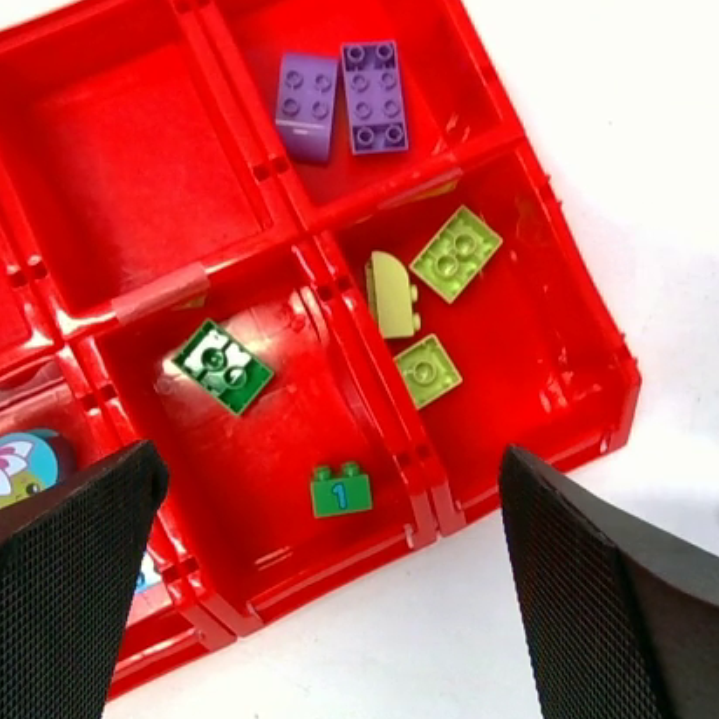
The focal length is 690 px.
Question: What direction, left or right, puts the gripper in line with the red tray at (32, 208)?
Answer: Pretty sure it's left.

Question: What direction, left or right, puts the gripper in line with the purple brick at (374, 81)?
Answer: Pretty sure it's right.

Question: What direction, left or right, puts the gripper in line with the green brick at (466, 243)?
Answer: Pretty sure it's right.

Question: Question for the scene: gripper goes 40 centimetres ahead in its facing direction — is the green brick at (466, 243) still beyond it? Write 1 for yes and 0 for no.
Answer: 0

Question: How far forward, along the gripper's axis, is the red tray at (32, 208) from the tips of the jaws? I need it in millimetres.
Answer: 184 millimetres in the pointing direction.

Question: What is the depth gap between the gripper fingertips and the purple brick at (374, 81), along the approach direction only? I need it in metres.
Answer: 0.289 metres in the pointing direction.

